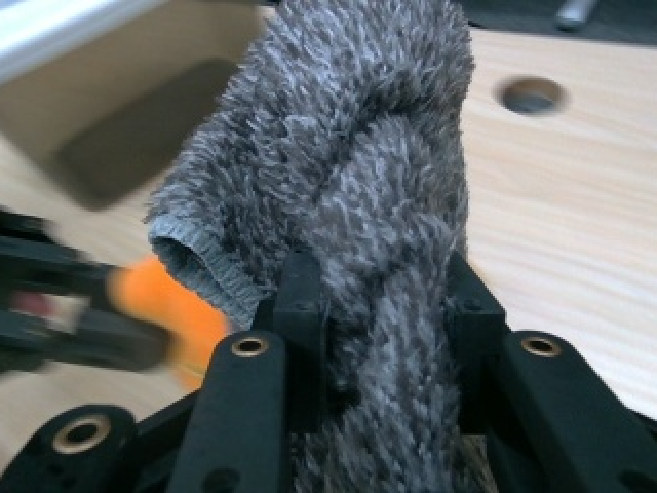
Query: Does the spot at (506, 163) or the spot at (255, 140) sit farther from the camera?
Result: the spot at (506, 163)
Query: Does the spot at (378, 364) or the spot at (140, 200) sit farther from the camera?
Result: the spot at (140, 200)
Query: Does the spot at (89, 231) or the spot at (440, 317) sit farther from the camera?
Result: the spot at (89, 231)
Query: What's the range from the camera to the spot at (469, 126)?
Result: 0.333m
